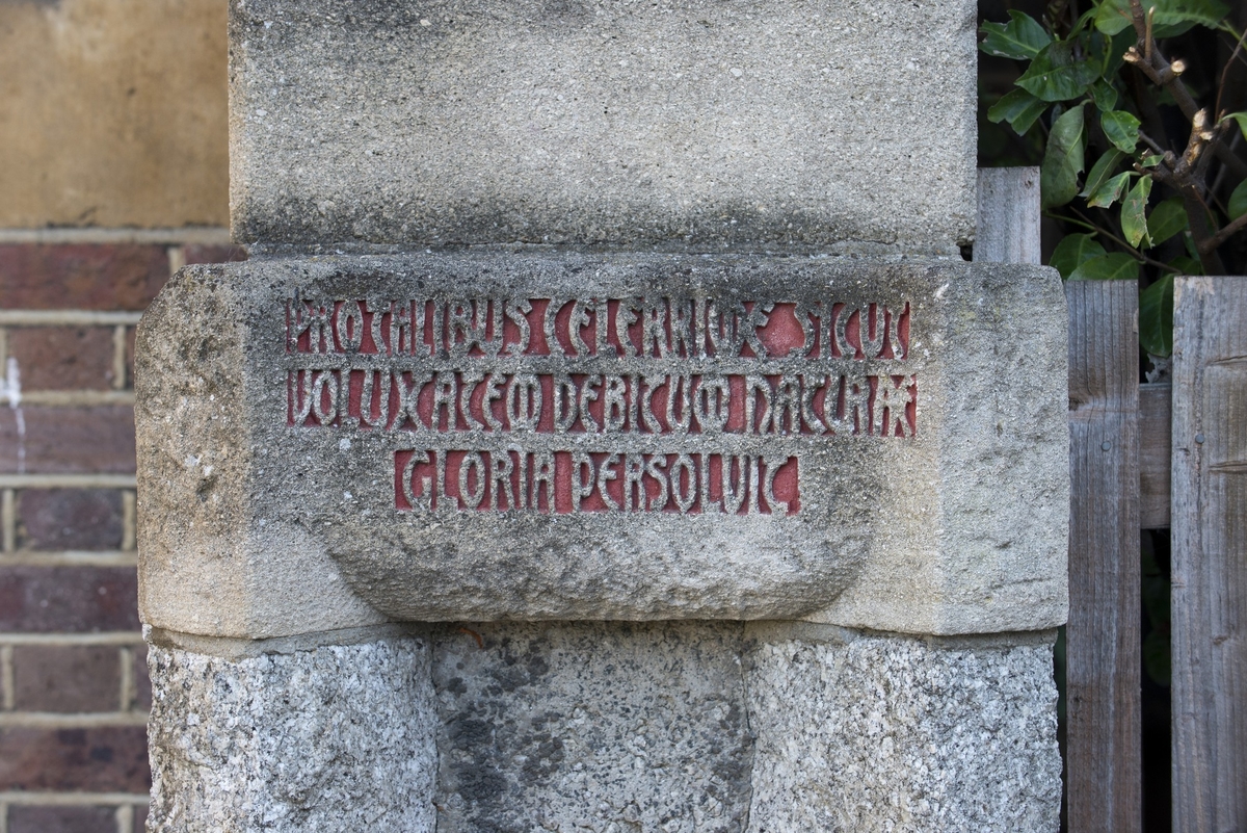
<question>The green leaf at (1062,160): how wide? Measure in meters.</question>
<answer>0.03 meters</answer>
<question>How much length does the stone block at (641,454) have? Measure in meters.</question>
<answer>0.67 meters</answer>
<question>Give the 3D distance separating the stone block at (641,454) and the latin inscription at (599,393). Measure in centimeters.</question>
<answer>5 centimeters</answer>
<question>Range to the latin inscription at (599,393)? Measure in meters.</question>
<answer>1.10 meters</answer>
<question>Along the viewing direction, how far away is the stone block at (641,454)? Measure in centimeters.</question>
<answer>109 centimeters</answer>
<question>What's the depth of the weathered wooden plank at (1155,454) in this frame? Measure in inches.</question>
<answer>49 inches</answer>
